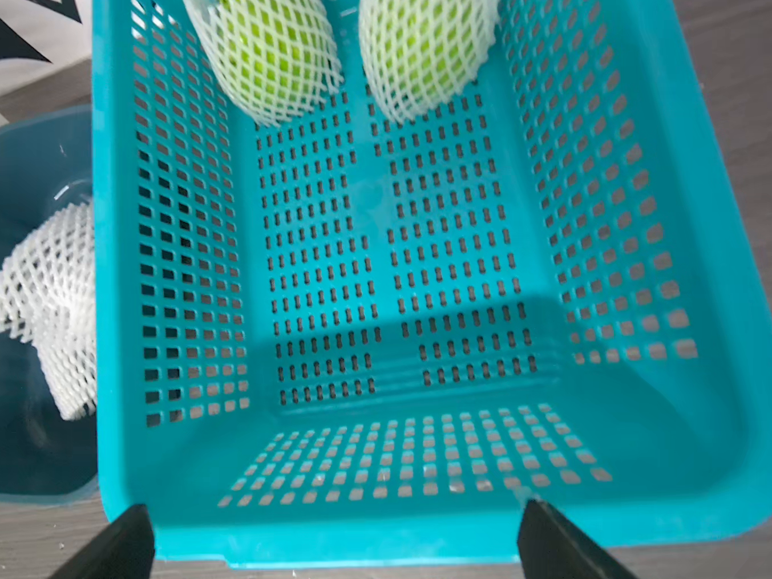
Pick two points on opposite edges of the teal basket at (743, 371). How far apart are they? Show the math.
Real size ≈ 26.1 cm
Opposite edges: (99, 264), (750, 249)
Apparent size = √((750 − 99)² + (264 − 249)²) = 651 px
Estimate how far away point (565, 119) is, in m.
0.194
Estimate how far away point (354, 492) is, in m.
0.165
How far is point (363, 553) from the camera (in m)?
0.144
